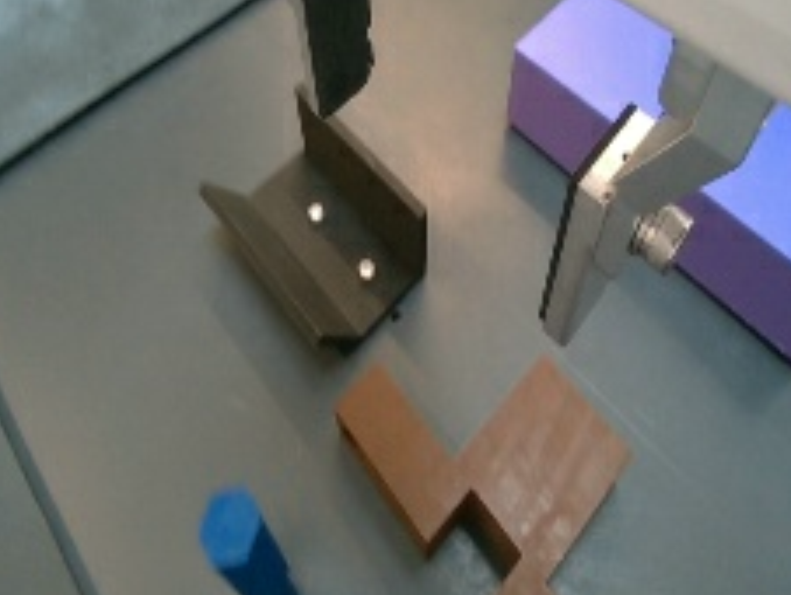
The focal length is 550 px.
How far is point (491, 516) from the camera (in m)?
0.27
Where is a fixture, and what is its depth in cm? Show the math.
Position in the image: (330, 246)
Endpoints: (275, 175), (396, 306)
Size in the image = √((396 − 275)² + (306 − 175)²) = 178 px
True size ≈ 11.9 cm
Distance = focal length × true size ÷ size in the image = 550 × 11.9 ÷ 178 = 36.8 cm
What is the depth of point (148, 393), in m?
0.32
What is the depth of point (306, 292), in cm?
32.5
